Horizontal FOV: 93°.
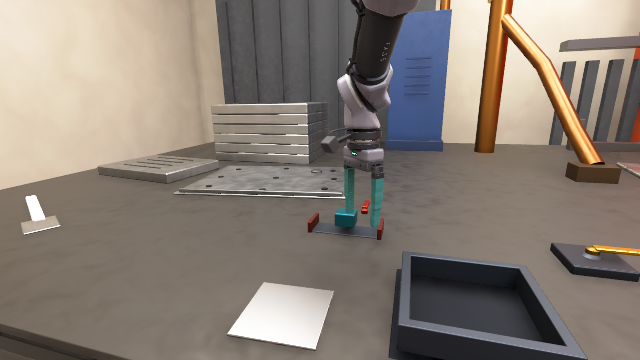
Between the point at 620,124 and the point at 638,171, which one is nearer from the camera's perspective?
the point at 638,171

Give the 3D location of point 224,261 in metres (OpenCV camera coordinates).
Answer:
(-0.197, 0.168, 0.632)

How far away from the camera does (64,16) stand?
2066mm

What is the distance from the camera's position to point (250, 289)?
0.537m

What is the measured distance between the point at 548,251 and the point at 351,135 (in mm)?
490

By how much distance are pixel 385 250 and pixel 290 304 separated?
26.2 cm

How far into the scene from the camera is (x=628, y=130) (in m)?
2.051

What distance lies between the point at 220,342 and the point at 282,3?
2731 mm

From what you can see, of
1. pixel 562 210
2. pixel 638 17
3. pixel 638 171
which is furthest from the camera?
pixel 638 17

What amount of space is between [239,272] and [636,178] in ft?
4.953

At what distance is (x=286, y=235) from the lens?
747 millimetres

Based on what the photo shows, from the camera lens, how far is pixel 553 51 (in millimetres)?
2423

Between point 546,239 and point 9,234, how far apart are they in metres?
1.312

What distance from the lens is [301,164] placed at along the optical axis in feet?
5.093

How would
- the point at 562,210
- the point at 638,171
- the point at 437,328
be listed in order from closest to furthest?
1. the point at 437,328
2. the point at 562,210
3. the point at 638,171

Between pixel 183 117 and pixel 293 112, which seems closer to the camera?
pixel 293 112

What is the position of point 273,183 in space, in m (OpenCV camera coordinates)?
(-0.179, 0.013, 1.181)

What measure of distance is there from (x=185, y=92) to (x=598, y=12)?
142.30 inches

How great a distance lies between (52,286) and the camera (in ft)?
1.827

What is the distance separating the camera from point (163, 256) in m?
0.657

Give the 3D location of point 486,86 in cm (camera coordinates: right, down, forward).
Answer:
(91.6, -51.4, 168.7)

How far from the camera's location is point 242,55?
276.8cm

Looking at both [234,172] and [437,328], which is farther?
[234,172]
